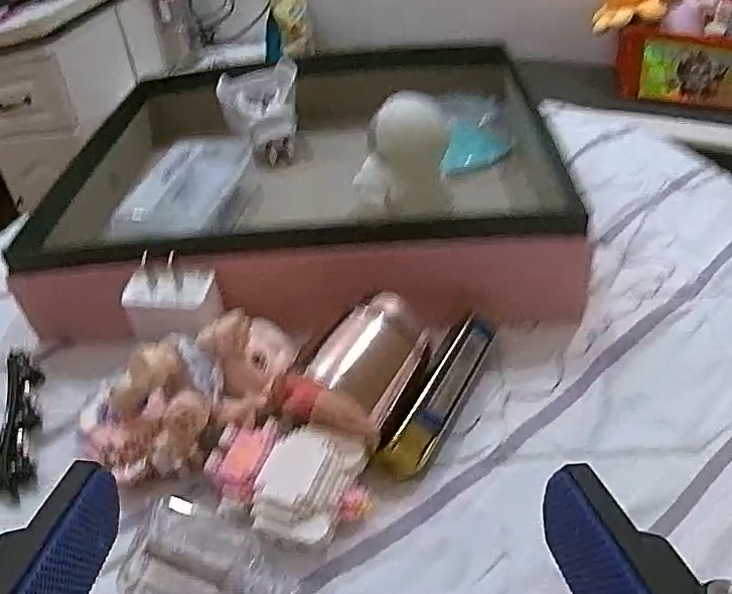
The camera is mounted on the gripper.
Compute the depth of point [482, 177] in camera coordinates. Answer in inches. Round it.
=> Around 15 in.
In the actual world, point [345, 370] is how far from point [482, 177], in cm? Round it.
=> Roughly 20 cm in a straight line.
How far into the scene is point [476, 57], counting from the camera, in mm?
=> It's about 422 mm away.
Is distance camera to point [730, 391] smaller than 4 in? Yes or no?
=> no
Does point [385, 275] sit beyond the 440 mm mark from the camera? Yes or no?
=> no
